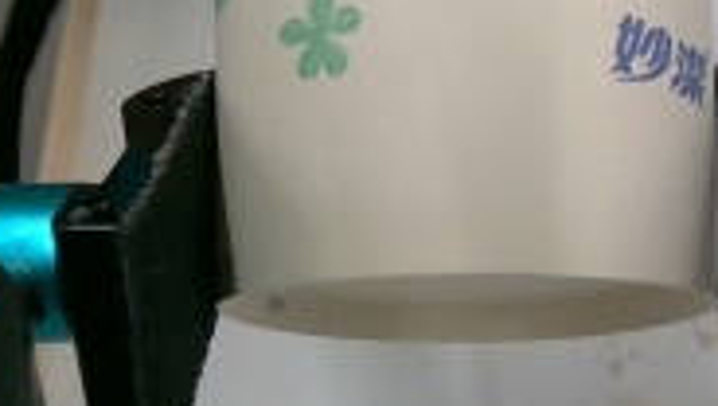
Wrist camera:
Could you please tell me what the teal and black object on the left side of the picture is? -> Part of a gripper
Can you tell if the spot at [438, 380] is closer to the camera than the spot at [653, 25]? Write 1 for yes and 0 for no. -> 0
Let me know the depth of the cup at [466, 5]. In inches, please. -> 2.7
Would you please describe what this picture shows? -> A close-up of an off-white paper cup with a green flower design and blue Chinese characters, next to a black and teal gripper.
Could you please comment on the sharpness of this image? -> Somewhat soft and blurry
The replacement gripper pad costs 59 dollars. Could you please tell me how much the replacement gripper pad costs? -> The replacement gripper pad costs 59 dollars.
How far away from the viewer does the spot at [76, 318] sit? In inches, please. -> 2.9
